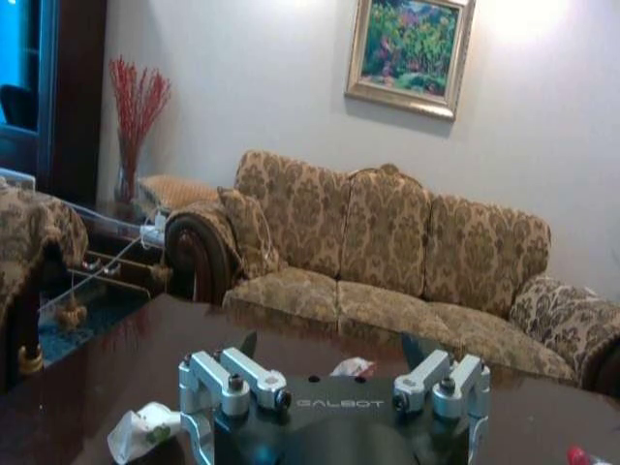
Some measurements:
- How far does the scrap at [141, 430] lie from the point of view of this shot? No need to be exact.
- It's about 0.4 m away.
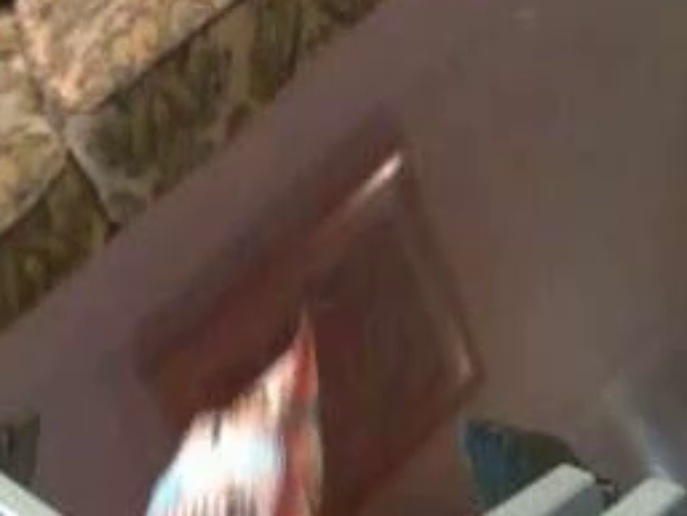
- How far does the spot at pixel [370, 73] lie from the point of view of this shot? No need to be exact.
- It's about 0.5 m away.
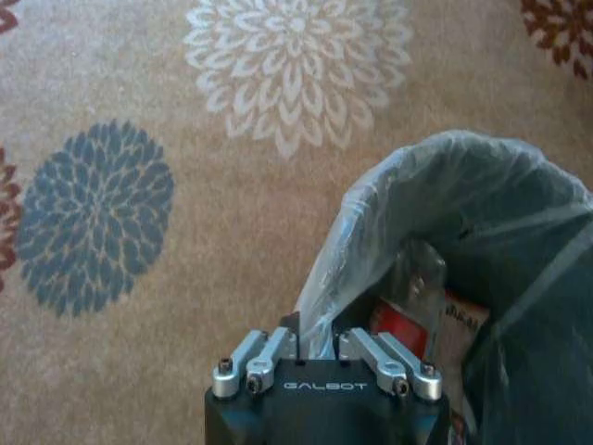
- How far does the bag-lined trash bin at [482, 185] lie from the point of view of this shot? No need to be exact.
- It's about 0.2 m away.
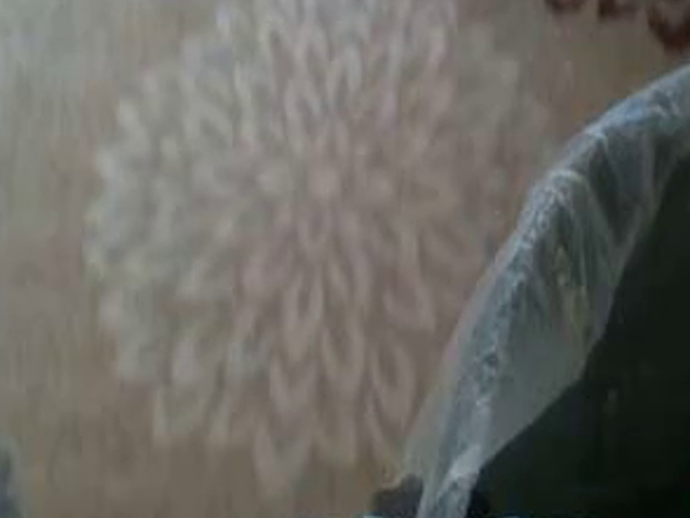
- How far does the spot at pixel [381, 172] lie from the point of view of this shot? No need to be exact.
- It's about 0.6 m away.
